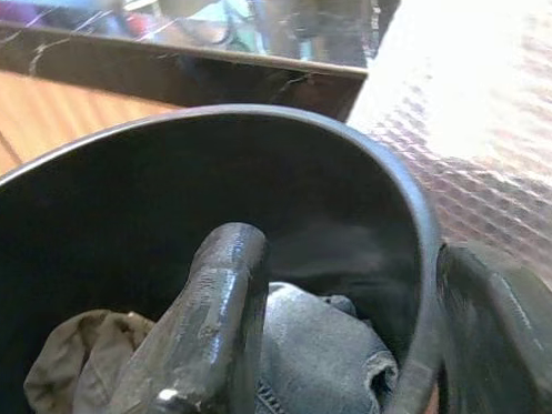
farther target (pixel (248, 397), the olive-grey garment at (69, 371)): the olive-grey garment at (69, 371)
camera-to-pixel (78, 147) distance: 33.8 cm
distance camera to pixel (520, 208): 21.6 cm
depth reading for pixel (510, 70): 20.7 cm
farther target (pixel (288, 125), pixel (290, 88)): pixel (290, 88)
